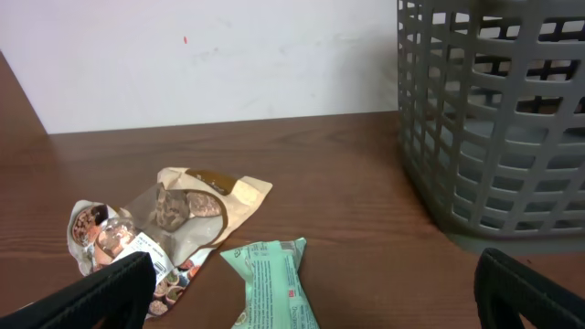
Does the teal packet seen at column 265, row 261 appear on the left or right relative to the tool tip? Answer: From what I can see, left.
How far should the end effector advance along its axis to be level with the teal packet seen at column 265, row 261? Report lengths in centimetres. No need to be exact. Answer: I'd say 12 cm.
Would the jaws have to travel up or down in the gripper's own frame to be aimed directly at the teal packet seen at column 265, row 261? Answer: Go down.
